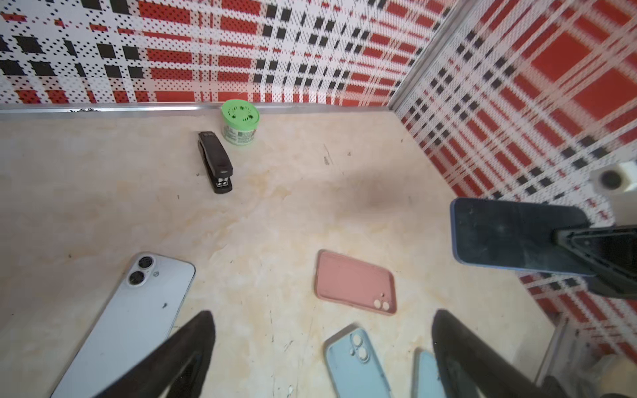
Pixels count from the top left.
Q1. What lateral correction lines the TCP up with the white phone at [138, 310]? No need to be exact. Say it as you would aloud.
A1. Left: twenty-one centimetres.

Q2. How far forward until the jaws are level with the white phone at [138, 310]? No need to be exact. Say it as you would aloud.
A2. Twelve centimetres.

